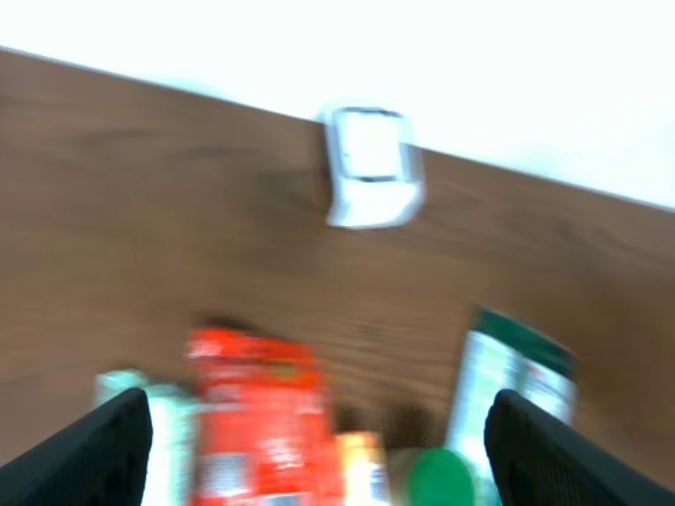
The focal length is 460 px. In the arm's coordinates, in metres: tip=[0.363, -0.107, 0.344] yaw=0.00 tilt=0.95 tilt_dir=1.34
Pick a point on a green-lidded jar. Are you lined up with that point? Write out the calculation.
Green-lidded jar: pixel (432, 479)
Spot straight below the gripper: (190, 461)
Error right in the picture ≈ 0.189 m
Error up in the picture ≈ -0.011 m
Picture right, in the arm's axes = (cos(yaw), sin(yaw)) = (cos(0.00), sin(0.00)) = (1.000, 0.000)
Picture up, in the arm's axes = (-sin(yaw), cos(yaw)) = (0.000, 1.000)
Move = error right × picture right + error up × picture up = 0.189 × (1.000, 0.000) + (-0.011) × (0.000, 1.000) = (0.189, -0.011) m
Target = tip + move = (0.363, -0.107) + (0.189, -0.011) = (0.552, -0.118) m
Length of the move = √(0.189² + (-0.011)²) = 0.189 m
Lined up (within 0.02 m)? 0.189 ≥ 0.02, so no
